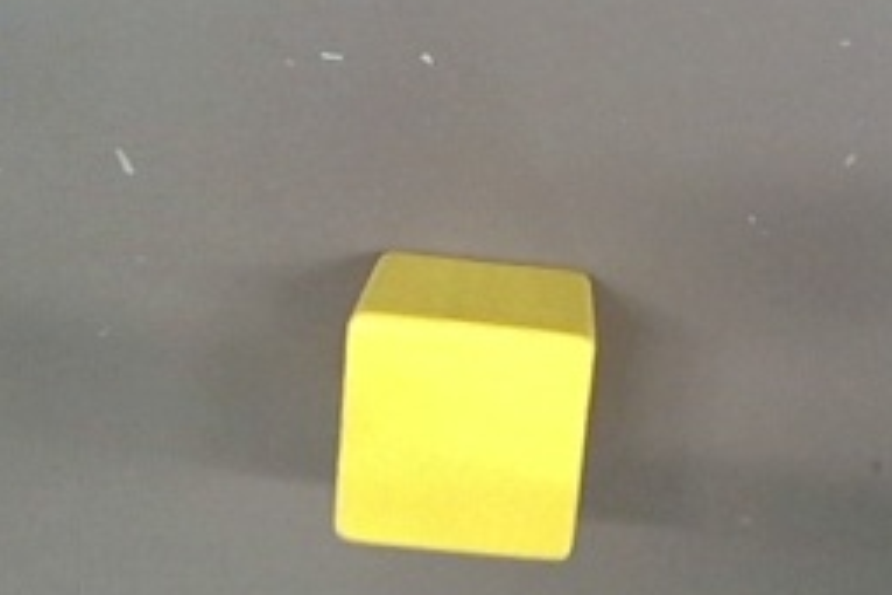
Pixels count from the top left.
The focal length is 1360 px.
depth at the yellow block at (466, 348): 0.274 m
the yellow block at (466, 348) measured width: 0.049 m
